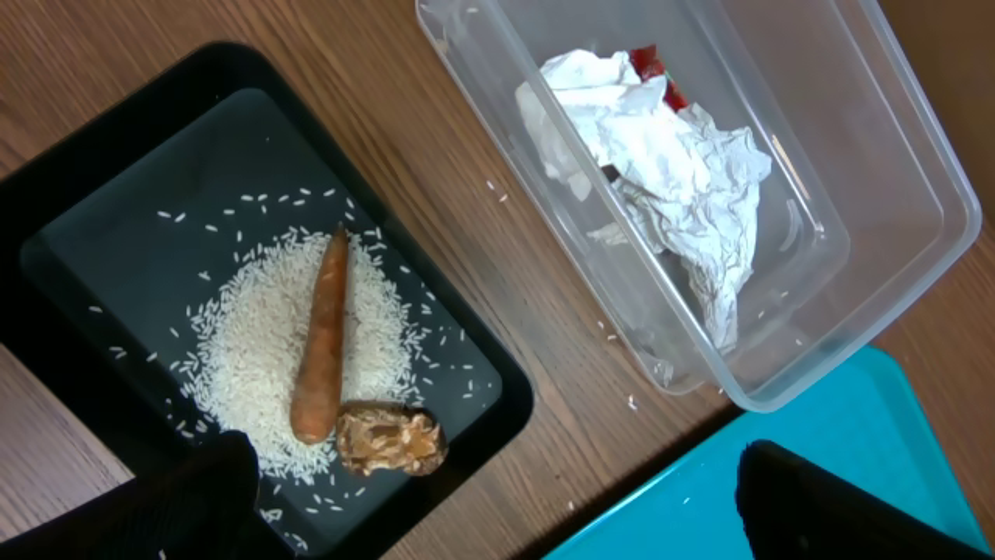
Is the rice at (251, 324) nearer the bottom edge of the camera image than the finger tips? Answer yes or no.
no

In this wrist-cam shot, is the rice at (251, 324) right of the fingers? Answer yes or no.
no

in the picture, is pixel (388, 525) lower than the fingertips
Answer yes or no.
yes

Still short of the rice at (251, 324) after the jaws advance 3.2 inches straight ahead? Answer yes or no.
yes

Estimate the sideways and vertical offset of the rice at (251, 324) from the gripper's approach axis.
left: 5.8 inches / down: 3.2 inches

